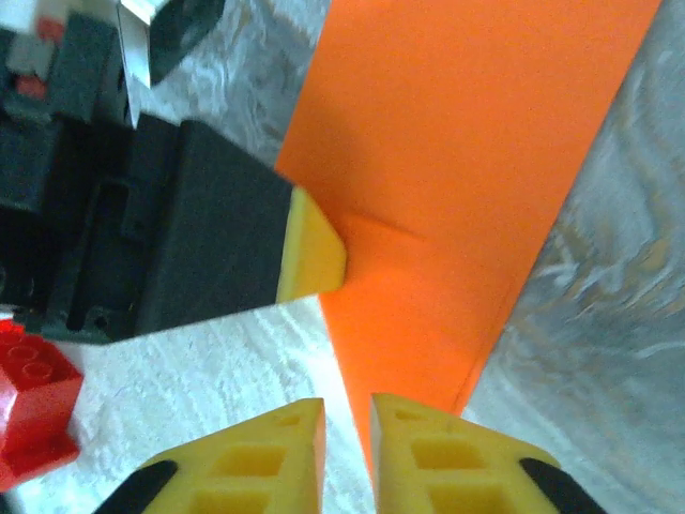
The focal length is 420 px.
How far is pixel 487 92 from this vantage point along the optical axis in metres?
0.132

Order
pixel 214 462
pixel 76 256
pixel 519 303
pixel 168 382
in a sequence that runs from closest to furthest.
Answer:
pixel 214 462
pixel 76 256
pixel 519 303
pixel 168 382

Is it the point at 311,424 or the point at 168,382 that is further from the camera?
the point at 168,382

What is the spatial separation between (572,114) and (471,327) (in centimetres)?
7.0

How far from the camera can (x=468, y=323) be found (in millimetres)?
134

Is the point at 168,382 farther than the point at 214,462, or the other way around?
the point at 168,382

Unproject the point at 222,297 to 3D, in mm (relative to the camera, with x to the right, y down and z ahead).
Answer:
(-32, 10, 109)

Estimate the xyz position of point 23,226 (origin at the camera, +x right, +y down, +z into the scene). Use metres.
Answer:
(-0.070, -0.007, 0.090)

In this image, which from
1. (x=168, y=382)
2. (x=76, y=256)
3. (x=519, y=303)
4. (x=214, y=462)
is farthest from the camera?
(x=168, y=382)

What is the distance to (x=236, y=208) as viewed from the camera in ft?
0.372

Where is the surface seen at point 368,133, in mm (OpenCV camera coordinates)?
(9, -45, 150)

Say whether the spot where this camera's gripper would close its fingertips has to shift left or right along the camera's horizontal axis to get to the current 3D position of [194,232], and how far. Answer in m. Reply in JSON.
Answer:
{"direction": "left", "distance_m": 0.039}

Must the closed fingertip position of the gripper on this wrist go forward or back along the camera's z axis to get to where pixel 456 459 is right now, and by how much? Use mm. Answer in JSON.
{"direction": "back", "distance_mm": 21}

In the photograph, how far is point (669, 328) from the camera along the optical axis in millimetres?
110

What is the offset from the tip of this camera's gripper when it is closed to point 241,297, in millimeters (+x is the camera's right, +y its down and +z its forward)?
(-28, -25, 18)

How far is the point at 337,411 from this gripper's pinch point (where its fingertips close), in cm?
6.6

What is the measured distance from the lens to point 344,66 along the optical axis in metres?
0.155

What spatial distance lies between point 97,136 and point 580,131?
126mm

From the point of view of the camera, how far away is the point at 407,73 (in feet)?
0.472

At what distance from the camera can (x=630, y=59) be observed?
115 millimetres

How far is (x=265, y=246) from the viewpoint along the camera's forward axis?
0.383 feet

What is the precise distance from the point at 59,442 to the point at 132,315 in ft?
0.598

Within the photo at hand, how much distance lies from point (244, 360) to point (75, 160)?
10.9cm

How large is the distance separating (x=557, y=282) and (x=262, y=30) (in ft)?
0.488

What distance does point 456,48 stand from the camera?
136 mm

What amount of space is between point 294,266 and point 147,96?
14.4cm

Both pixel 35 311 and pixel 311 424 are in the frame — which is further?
pixel 35 311
